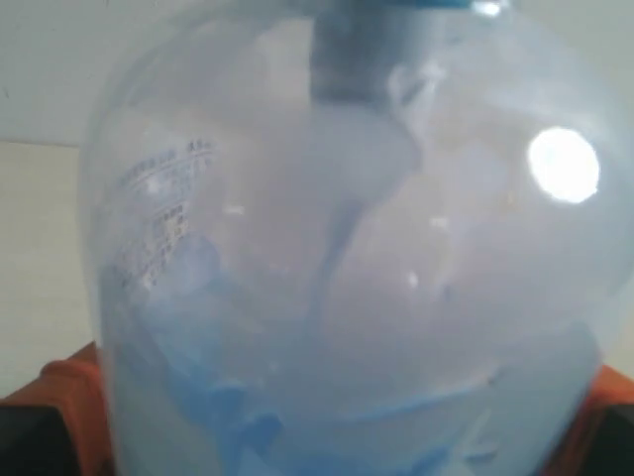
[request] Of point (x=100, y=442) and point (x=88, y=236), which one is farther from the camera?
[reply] Point (x=88, y=236) is more distant.
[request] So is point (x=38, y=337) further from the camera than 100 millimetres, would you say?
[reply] Yes
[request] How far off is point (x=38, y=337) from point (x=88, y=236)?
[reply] Looks like 92 millimetres.
